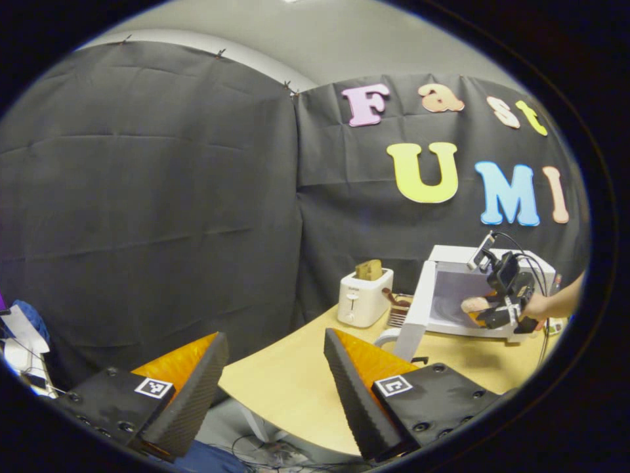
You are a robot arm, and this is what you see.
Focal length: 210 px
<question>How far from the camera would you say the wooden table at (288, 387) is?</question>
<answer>About 35cm.</answer>
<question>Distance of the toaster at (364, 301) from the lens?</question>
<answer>About 62cm.</answer>
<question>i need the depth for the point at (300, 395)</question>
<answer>About 33cm.</answer>
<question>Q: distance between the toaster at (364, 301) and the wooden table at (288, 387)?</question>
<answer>About 37cm.</answer>
